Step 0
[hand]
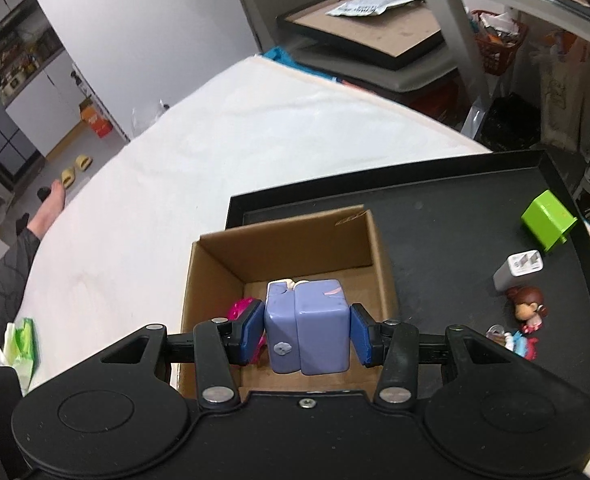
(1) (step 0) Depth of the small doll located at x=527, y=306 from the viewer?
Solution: About 0.209 m.
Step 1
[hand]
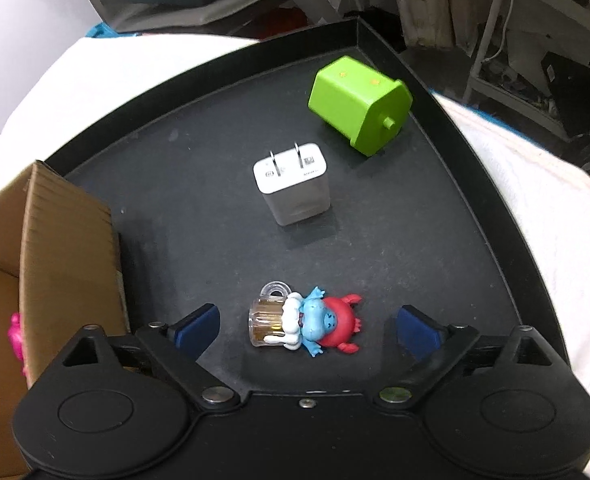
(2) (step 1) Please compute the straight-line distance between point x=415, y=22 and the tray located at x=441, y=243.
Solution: About 0.477 m.
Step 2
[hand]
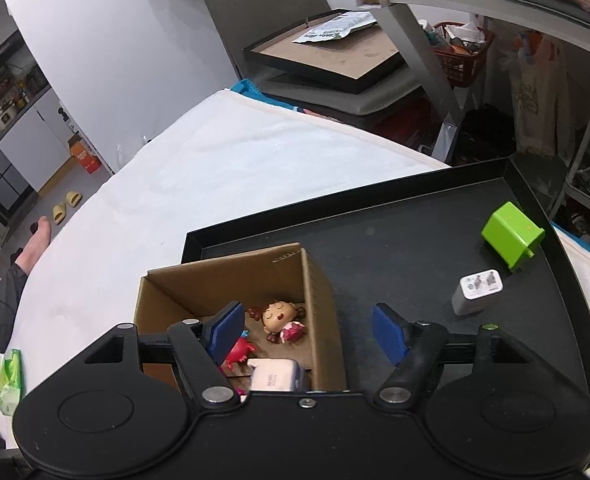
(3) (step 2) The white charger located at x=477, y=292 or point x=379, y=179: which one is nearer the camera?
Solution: The white charger located at x=477, y=292.
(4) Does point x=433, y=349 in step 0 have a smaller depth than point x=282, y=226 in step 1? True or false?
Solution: True.
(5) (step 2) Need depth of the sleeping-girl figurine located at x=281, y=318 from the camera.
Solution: About 0.259 m.
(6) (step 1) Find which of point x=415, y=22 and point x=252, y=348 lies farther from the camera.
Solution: Point x=415, y=22.
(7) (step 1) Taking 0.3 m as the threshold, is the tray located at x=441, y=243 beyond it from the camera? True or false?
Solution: False.
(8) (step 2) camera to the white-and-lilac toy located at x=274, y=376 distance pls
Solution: About 0.217 m.
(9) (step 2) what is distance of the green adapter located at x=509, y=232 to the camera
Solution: About 0.225 m.
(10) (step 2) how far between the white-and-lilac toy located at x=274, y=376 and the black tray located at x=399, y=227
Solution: About 0.203 m.
